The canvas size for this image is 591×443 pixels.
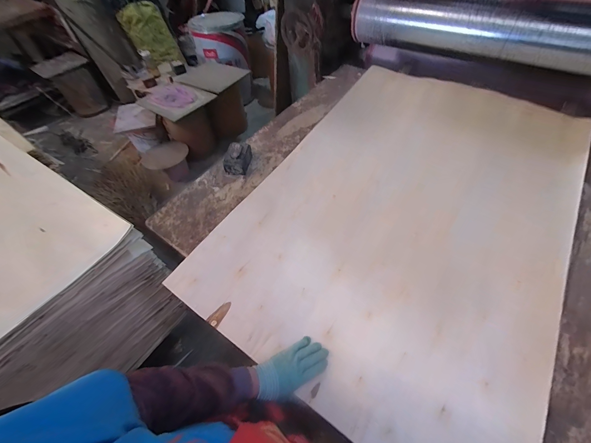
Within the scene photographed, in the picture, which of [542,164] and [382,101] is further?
[382,101]

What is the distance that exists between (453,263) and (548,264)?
22.5 cm

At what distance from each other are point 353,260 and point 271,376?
353mm

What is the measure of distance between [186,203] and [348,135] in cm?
64.0

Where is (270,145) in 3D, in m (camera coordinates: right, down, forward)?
(-0.096, -0.289, 1.029)

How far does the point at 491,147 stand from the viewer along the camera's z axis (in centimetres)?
92.2

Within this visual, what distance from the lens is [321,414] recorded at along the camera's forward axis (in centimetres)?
53.5

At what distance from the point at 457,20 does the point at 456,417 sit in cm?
129.6

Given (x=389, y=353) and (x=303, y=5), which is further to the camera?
(x=303, y=5)

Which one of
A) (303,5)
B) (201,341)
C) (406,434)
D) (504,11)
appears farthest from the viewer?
(201,341)

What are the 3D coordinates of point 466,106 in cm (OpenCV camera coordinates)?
(64.7, -43.6, 101.8)

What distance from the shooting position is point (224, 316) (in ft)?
2.145

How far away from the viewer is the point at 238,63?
245.0 cm

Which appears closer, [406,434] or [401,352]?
[406,434]

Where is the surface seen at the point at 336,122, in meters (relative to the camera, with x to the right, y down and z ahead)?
(0.164, -0.396, 1.072)

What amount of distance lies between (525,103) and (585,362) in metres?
0.888

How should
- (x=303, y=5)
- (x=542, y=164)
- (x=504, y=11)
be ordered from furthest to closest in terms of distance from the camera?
(x=303, y=5) → (x=504, y=11) → (x=542, y=164)

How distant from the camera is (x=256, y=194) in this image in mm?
870

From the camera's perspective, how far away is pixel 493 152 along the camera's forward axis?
91.4 cm

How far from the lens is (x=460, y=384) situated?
0.557 meters

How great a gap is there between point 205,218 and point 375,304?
55.7 cm

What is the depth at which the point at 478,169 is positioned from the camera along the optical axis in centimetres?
88.7

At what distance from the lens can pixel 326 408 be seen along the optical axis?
0.540 metres
